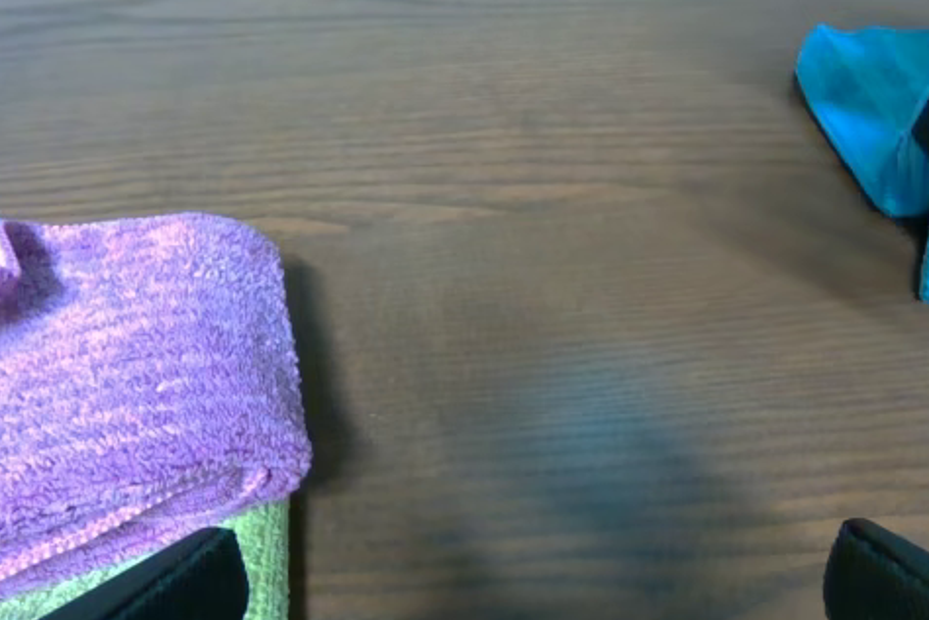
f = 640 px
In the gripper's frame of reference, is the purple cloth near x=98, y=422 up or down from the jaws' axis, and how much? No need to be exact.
Down 2 centimeters.
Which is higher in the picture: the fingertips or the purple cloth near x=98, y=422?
The purple cloth near x=98, y=422.
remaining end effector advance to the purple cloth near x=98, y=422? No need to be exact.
About 7 centimeters.
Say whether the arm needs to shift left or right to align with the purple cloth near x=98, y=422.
Left.
